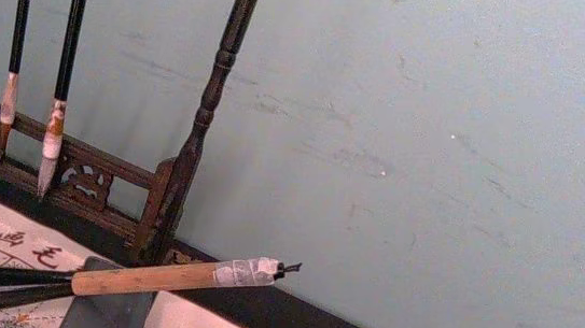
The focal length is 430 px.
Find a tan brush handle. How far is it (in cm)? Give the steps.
Position in the image: (255, 271)
Endpoints: (72, 282), (277, 270)
Apparent size = √((277 - 72)² + (282 - 270)²) = 205 px
Real size ≈ 11.2 cm
Depth = focal length · real size / apparent size = 430 · 11.2 / 205 = 23.5 cm
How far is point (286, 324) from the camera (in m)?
0.399
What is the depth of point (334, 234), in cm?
41.7
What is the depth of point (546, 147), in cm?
34.1
